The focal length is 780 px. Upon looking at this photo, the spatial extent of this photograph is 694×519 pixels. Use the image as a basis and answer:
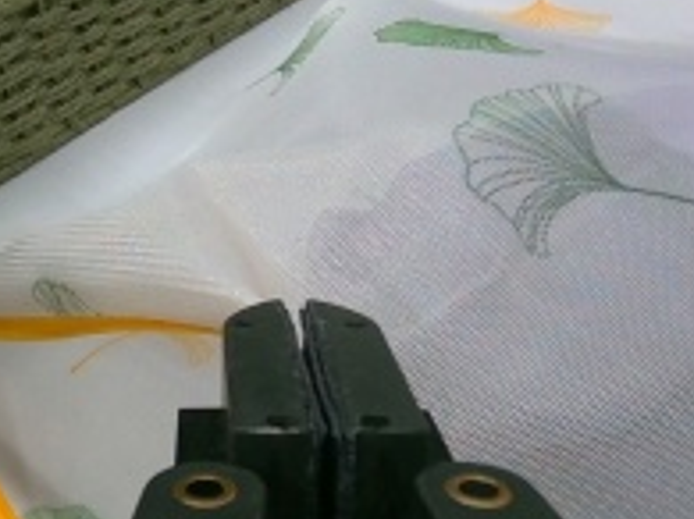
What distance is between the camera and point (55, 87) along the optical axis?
13.54 inches

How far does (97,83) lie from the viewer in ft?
1.190

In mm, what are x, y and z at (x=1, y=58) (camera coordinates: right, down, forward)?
(-147, -86, 318)

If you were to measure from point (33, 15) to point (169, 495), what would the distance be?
1.016 ft

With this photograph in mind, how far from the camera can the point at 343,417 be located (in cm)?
8.1

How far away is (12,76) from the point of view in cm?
32.5

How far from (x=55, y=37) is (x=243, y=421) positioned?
306 millimetres

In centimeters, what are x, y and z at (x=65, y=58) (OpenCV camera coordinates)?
(-12.8, -9.2, 34.3)

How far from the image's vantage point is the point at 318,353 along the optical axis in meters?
0.096

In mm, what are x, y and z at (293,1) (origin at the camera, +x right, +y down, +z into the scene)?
(-32, -146, 452)

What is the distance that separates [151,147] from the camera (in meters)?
0.355

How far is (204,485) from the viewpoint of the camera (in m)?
0.070

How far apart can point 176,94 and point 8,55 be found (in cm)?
9.0

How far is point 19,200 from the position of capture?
331mm

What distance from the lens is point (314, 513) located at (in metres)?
0.080
